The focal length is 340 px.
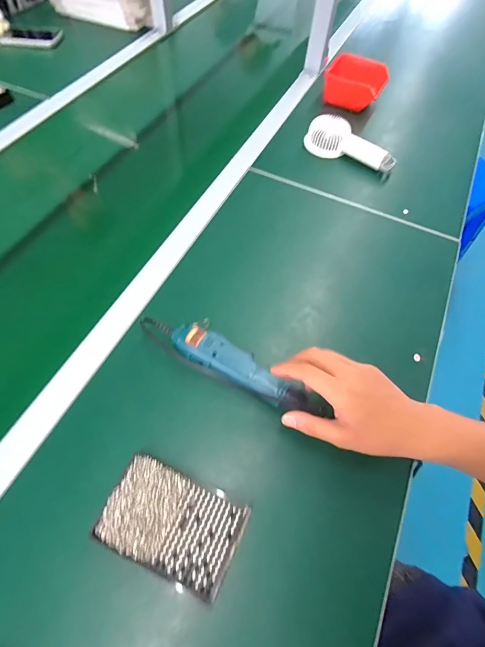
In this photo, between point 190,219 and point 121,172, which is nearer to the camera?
point 190,219

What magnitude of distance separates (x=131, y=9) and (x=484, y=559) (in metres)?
1.735

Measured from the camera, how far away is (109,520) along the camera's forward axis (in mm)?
330

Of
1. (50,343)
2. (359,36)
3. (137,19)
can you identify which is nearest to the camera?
(50,343)

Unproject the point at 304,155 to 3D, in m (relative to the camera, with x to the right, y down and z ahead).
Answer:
(0.125, -0.336, 0.668)

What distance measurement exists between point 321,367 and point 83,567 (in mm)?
316

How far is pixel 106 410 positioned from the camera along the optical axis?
16.05 inches

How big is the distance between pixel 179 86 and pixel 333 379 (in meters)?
1.081

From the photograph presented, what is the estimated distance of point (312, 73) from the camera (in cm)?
78.2

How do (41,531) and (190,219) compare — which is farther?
(190,219)

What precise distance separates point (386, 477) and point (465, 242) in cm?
127.7

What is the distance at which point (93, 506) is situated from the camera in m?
0.367

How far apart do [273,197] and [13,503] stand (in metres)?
0.560

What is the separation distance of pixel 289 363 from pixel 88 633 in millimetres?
317

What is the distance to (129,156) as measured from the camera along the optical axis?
1.042m

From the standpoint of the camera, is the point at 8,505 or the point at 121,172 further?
the point at 121,172

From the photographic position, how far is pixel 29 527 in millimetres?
346

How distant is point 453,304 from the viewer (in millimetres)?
1312

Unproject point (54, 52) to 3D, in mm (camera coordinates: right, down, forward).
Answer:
(-481, -693, 846)

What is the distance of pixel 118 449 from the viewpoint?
0.394 metres

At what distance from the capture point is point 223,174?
650 mm

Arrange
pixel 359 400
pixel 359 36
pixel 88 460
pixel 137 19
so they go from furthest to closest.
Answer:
pixel 359 36 → pixel 137 19 → pixel 88 460 → pixel 359 400

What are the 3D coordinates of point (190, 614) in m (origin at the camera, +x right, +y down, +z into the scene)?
(-0.052, 0.285, 0.332)
